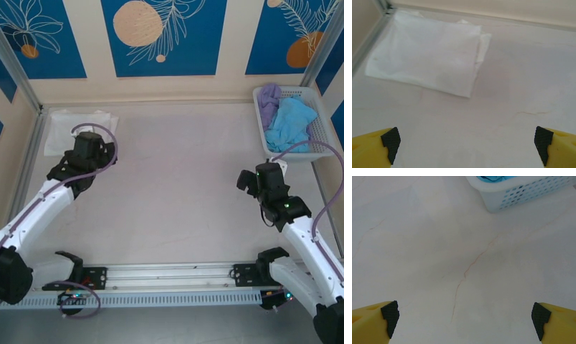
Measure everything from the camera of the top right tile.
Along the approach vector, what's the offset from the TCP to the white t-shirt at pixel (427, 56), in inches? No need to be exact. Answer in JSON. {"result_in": 12}
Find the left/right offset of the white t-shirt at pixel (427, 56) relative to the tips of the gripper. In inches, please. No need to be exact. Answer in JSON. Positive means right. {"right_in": -4}
